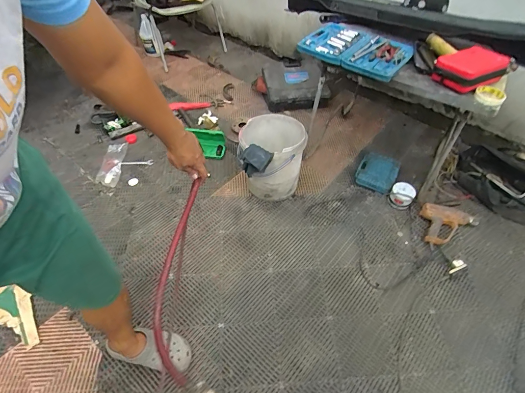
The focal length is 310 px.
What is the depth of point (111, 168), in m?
1.61
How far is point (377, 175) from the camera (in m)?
1.56
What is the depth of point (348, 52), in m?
1.14
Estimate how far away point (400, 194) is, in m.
1.44
